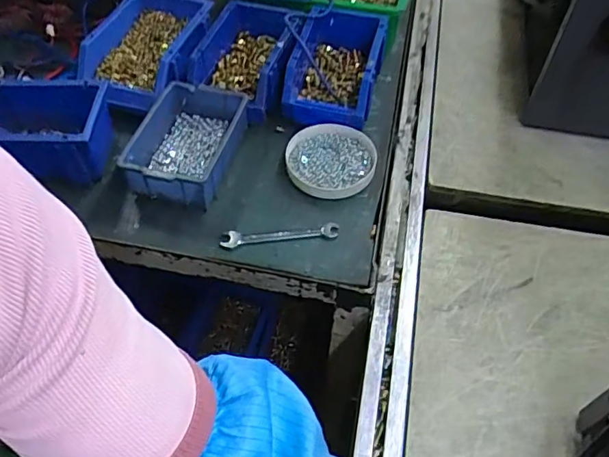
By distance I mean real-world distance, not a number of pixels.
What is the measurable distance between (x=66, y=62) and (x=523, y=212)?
0.617m

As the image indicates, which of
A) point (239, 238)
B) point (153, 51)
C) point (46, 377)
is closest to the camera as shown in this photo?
point (46, 377)

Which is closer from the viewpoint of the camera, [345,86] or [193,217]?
[193,217]

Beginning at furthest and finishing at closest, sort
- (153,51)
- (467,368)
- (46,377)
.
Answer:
1. (153,51)
2. (467,368)
3. (46,377)

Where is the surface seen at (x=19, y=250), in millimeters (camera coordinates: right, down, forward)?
(-100, 8, 183)

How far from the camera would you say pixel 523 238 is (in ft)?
1.881

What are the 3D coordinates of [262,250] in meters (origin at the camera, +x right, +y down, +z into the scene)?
(-0.044, 0.023, 0.541)

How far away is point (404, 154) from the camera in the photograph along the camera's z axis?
2.175ft

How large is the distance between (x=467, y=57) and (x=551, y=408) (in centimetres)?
52.1

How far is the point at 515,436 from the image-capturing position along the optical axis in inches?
17.61

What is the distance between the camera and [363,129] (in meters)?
0.650

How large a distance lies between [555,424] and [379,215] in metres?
0.261

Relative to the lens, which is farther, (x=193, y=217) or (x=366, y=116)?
(x=366, y=116)

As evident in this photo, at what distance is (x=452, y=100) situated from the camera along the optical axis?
2.371ft

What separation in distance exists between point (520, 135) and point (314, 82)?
27.1cm

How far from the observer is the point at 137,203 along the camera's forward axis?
0.570 m

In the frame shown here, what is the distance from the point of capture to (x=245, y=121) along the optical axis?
2.092 ft

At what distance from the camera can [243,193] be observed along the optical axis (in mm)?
588

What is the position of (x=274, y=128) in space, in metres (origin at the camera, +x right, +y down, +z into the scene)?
(-0.036, -0.123, 0.638)

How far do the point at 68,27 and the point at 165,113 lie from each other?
0.774ft

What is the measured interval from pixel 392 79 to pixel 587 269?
0.359 metres

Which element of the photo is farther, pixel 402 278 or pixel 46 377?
pixel 402 278

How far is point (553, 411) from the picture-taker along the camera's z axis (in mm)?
460
